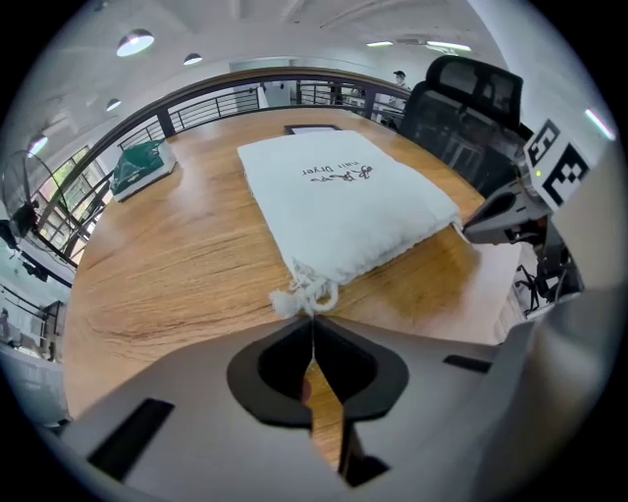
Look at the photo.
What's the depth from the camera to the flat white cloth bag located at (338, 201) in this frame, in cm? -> About 17.0 centimeters from the camera.
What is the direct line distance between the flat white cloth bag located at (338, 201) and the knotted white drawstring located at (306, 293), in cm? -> Straight line: 11.2 centimeters.
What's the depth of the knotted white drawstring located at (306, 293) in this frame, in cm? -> The depth is 11.6 centimeters.
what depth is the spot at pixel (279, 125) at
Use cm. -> Roughly 38.4 centimeters from the viewpoint.
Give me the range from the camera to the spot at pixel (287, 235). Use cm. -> Its depth is about 14.1 centimeters.
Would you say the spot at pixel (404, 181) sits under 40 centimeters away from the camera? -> Yes.
